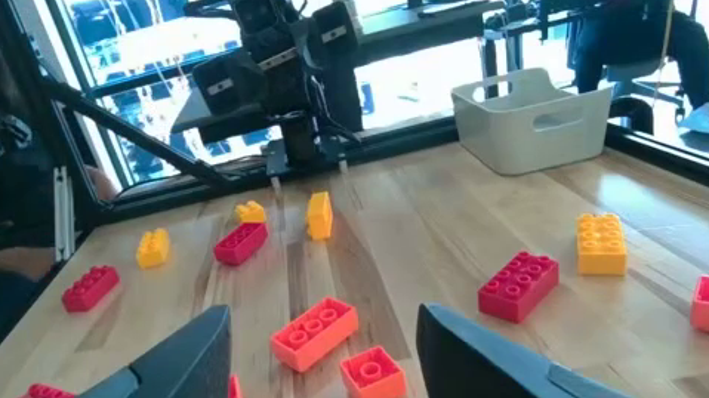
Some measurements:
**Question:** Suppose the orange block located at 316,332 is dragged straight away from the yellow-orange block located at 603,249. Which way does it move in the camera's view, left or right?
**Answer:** Left.

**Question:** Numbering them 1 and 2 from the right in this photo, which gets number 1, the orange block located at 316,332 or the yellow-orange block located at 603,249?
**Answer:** The yellow-orange block.

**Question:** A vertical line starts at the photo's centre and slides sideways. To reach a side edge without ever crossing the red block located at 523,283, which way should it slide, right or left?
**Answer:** Left.

